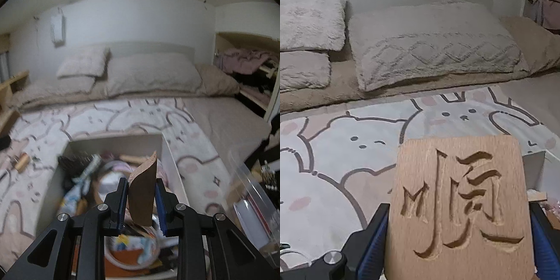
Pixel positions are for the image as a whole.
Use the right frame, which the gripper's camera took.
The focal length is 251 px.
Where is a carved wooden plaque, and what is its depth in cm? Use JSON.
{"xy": [459, 214], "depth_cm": 10.3}
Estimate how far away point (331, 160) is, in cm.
50.6
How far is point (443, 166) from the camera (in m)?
0.119
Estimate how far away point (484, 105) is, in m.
0.783
